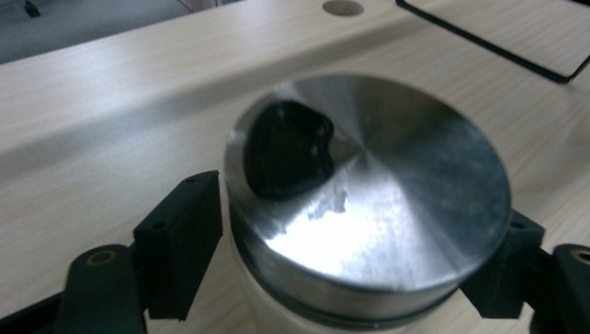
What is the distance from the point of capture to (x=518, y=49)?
353 millimetres

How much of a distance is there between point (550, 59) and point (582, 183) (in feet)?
0.63

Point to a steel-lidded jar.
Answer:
(369, 188)

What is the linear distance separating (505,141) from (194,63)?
0.30 meters

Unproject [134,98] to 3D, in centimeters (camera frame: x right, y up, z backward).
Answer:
(-14.6, 6.3, -27.3)

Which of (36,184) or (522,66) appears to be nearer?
(36,184)

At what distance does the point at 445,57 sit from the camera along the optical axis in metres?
0.34

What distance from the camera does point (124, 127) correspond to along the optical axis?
249mm

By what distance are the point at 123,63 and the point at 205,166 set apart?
0.17 meters

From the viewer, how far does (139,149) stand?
233 mm

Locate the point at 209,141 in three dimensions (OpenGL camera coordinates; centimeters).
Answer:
(-6.8, 2.1, -24.1)

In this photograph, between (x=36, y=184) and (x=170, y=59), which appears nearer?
(x=36, y=184)

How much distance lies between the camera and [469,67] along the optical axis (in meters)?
0.32

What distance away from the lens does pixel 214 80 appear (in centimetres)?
29.5

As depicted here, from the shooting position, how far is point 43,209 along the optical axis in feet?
0.65

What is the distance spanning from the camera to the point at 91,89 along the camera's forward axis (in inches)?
10.97

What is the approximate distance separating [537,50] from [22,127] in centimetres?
52.9
